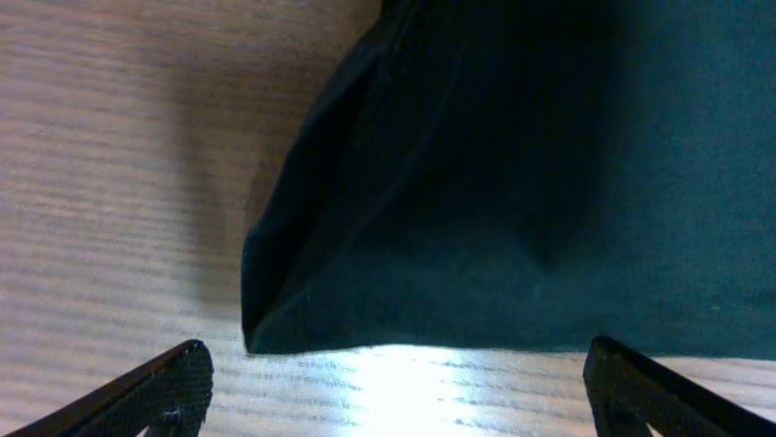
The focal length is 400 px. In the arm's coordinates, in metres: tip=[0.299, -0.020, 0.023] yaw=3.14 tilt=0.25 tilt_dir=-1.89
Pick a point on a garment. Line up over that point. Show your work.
Garment: pixel (521, 206)
Spot straight below the gripper: (380, 301)
Offset right in the image ≈ 0.043 m
Offset up in the image ≈ 0.031 m
Image right, in the arm's axes = (cos(yaw), sin(yaw)) = (cos(3.14), sin(3.14)) = (-1.000, 0.002)
Image up, in the arm's axes = (-sin(yaw), cos(yaw)) = (-0.002, -1.000)
Move = offset right × image right + offset up × image up = 0.043 × (-1.000, 0.002) + 0.031 × (-0.002, -1.000) = (-0.043, -0.031) m
Target = tip + move = (0.299, -0.020) + (-0.043, -0.031) = (0.256, -0.051) m
Length of the move = √((-0.043)² + (-0.031)²) = 0.053 m
Lined up to begin with (within 0.02 m)? 0.053 ≥ 0.02, so no
